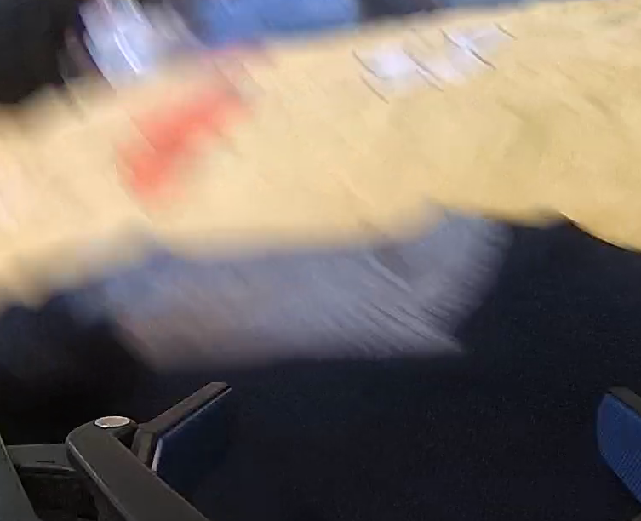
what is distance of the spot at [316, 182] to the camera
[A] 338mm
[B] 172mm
[A] 338mm
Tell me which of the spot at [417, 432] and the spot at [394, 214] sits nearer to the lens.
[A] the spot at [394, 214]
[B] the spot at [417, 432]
[B] the spot at [417, 432]
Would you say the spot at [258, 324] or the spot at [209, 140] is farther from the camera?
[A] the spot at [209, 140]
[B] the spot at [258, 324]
[A] the spot at [209, 140]
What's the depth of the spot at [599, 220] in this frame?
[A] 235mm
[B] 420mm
[A] 235mm
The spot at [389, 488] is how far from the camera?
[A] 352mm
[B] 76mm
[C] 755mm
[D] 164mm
[D] 164mm
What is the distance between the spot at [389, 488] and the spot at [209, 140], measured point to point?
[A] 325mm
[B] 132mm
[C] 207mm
[A] 325mm
